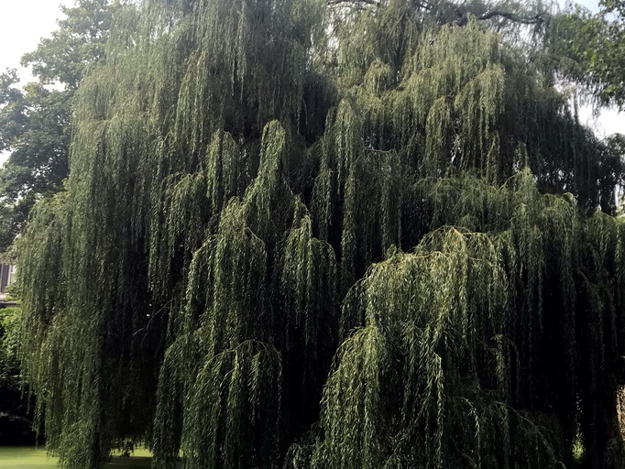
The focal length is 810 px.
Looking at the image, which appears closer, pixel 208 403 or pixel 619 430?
pixel 208 403

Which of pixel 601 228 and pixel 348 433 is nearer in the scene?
pixel 348 433

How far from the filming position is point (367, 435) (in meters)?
11.4

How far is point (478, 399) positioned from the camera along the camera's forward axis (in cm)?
1212

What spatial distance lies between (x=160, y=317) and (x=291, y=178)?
3.59m

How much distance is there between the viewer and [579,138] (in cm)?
1760

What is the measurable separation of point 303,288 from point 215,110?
13.0 ft

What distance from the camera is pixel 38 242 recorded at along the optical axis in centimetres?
1595

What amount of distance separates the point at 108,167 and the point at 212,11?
3494 millimetres

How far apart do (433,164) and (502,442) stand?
590 centimetres

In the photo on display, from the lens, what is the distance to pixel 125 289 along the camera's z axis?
581 inches

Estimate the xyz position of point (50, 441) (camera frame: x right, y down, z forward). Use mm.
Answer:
(-5299, 4205, 16307)

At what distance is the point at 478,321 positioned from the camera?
41.7 ft

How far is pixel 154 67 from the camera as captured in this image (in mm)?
15322

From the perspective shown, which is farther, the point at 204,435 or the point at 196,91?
the point at 196,91

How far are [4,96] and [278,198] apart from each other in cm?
1916

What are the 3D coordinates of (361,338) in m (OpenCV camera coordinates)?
(0.74, 1.56, 12.07)

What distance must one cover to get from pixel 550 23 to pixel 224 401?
12653 millimetres

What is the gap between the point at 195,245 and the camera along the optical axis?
45.7ft

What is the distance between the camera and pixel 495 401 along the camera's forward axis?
12.3 m

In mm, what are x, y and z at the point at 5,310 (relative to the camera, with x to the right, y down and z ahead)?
(-10599, 2608, 27840)
